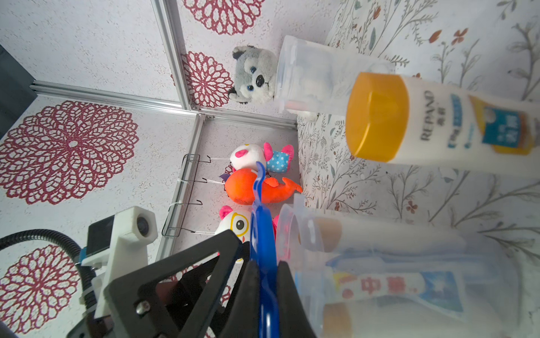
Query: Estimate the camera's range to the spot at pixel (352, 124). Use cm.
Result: about 10.0 centimeters
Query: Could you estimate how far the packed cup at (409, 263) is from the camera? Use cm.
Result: about 11.7 centimeters
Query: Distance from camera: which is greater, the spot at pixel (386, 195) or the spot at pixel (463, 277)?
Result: the spot at pixel (386, 195)
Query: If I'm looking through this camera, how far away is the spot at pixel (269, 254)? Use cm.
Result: about 9.3 centimeters
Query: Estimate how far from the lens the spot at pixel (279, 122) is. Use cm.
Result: about 77.1 centimeters
